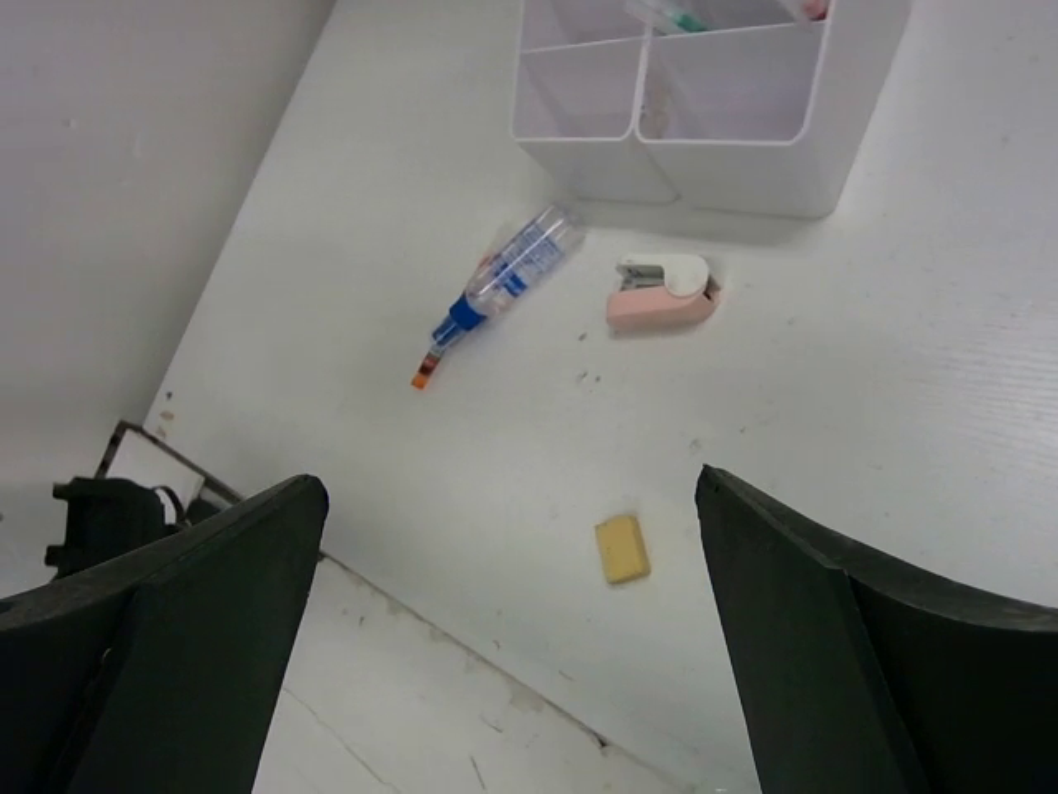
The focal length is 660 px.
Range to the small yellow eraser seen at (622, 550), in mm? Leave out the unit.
350
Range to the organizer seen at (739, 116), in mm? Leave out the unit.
368
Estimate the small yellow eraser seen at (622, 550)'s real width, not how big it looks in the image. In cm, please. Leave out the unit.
2.4
